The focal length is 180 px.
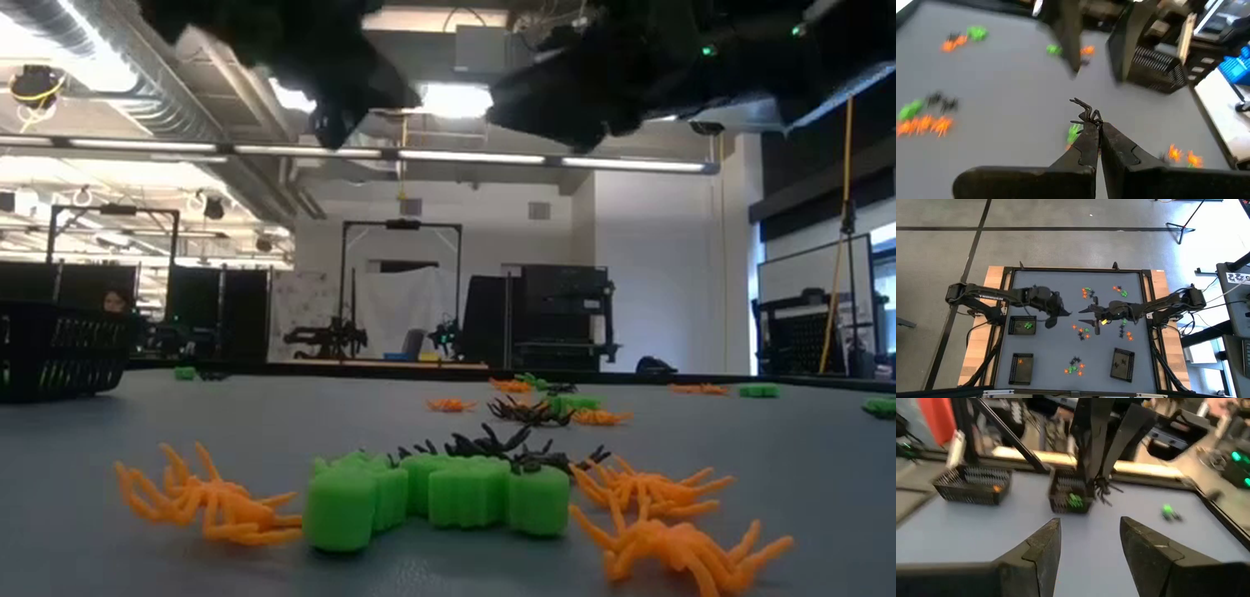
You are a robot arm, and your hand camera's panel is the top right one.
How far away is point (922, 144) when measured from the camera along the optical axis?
26.3 cm

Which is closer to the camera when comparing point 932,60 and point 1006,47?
point 932,60

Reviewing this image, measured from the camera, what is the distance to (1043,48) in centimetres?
45.2

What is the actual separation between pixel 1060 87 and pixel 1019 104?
0.094 m

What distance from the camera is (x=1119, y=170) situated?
0.063 meters

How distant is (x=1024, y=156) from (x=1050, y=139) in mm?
51

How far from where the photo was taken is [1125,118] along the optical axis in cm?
37.2

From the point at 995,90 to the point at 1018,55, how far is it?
11.4cm

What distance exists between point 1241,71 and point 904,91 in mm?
2648

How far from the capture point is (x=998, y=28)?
18.36 inches

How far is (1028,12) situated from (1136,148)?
55.1 cm

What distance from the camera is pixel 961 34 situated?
0.421 m

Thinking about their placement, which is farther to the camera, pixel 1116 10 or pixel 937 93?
pixel 937 93

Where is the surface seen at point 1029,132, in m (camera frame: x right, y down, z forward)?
(-0.078, 0.054, 0.310)

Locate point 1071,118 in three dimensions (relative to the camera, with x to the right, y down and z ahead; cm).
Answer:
(-0.7, 3.2, 34.5)

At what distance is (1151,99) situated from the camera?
1.384ft

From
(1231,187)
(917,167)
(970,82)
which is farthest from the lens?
(970,82)

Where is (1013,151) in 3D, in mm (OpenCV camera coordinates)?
(-97, 79, 284)

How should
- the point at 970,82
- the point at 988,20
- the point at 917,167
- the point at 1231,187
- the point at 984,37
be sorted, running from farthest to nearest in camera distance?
the point at 988,20 > the point at 984,37 > the point at 970,82 > the point at 917,167 > the point at 1231,187

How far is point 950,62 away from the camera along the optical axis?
367 mm

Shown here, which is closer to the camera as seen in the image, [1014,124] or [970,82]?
[1014,124]

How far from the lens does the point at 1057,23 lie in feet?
0.524

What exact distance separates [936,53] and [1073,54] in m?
0.377
